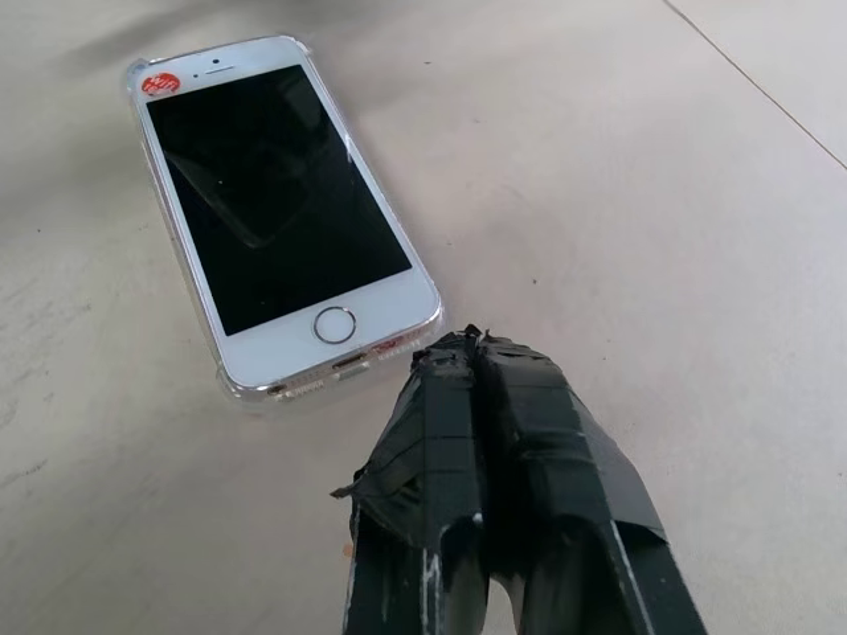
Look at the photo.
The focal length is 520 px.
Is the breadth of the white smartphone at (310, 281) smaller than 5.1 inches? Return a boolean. true
